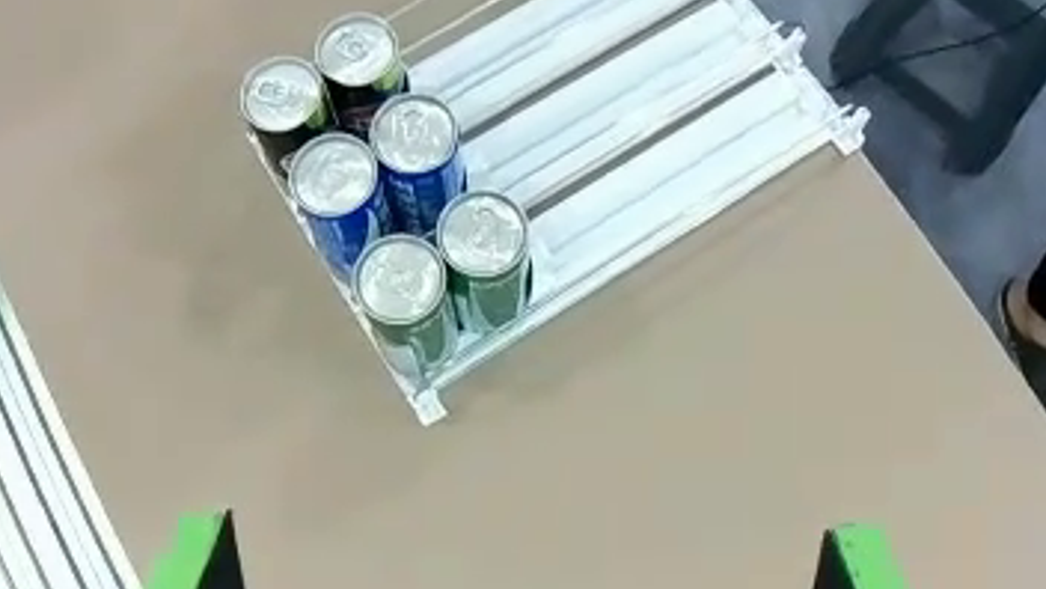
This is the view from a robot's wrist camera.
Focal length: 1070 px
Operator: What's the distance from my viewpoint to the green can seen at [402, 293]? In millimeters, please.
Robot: 587 mm
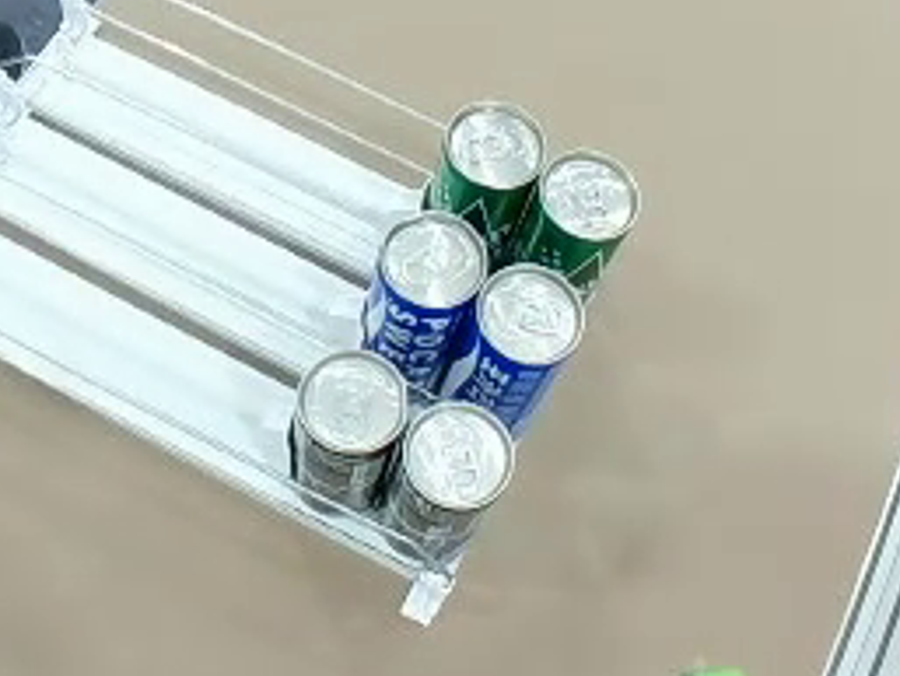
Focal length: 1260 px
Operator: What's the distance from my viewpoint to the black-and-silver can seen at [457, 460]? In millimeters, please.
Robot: 572 mm
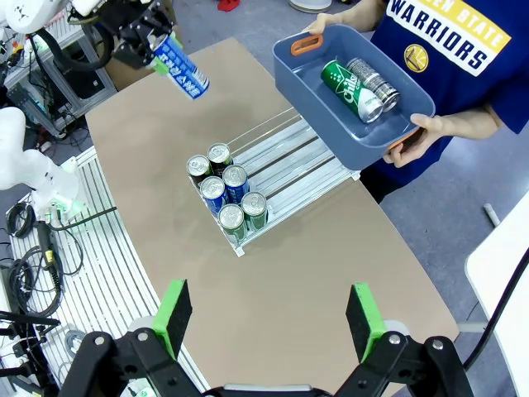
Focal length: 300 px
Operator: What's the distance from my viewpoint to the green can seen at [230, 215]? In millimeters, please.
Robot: 589 mm
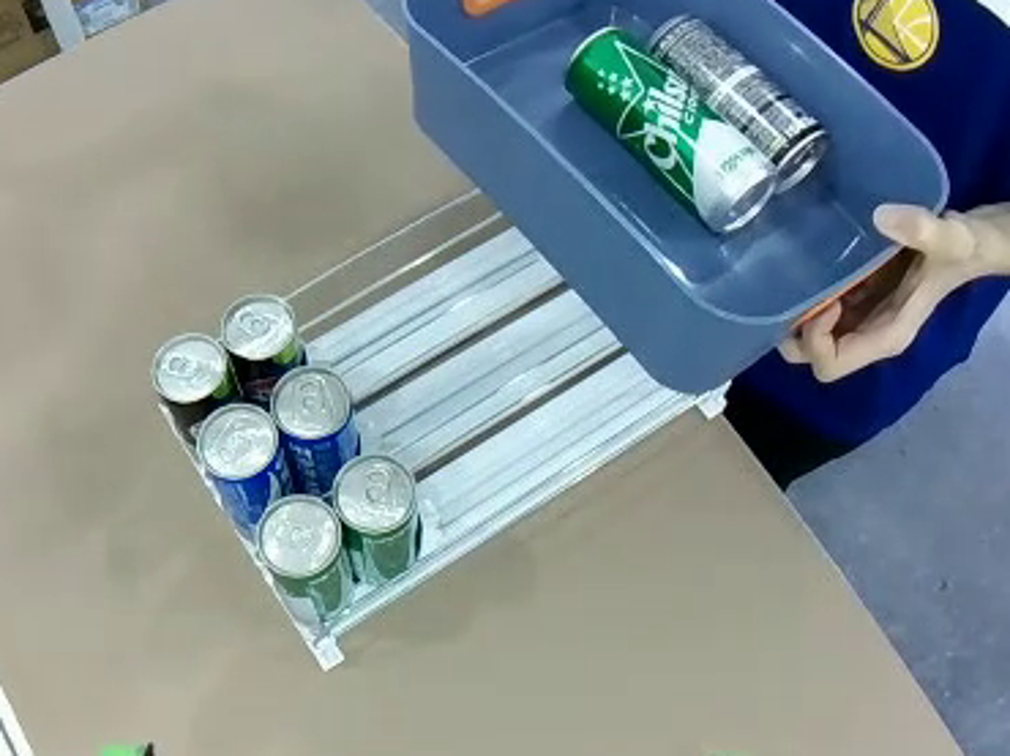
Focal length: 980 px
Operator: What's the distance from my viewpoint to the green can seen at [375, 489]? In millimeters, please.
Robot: 597 mm
